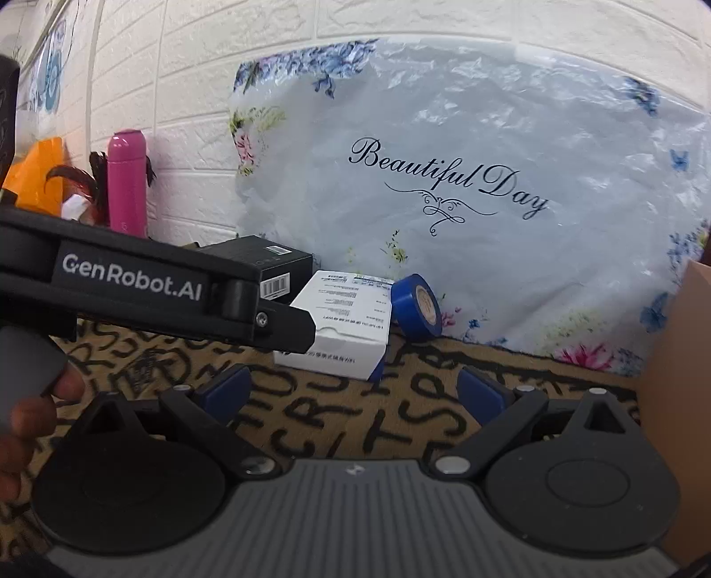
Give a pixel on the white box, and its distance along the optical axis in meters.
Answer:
(342, 329), 0.215 meters

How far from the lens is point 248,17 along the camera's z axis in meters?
0.28

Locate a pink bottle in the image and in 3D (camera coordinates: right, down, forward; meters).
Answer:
(127, 182), at (-0.334, -0.159, 0.377)

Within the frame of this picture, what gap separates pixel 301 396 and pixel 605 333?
0.25m

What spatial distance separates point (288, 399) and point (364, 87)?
0.25m

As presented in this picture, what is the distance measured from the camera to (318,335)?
20.9cm

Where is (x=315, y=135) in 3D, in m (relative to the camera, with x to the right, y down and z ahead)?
(-0.039, -0.147, 0.284)

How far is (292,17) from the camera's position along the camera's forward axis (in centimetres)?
25.9

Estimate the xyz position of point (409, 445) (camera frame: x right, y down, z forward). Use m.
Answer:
(0.029, 0.086, 0.170)

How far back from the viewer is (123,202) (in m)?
0.39

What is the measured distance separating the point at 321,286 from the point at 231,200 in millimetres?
200

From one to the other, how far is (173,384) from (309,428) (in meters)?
0.10

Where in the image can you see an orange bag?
(38, 178)

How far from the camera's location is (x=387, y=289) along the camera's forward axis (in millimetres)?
286

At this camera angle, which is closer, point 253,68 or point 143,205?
point 253,68

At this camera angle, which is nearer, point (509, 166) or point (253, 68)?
point (509, 166)

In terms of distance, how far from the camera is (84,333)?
226 mm

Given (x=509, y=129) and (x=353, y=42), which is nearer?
(x=509, y=129)

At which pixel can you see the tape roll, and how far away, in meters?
(418, 307), 0.256 meters

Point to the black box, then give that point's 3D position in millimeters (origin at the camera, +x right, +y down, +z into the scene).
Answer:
(276,269), at (-74, -21, 294)

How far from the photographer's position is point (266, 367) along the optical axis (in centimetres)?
22.3

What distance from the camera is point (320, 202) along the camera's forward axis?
1.030 ft
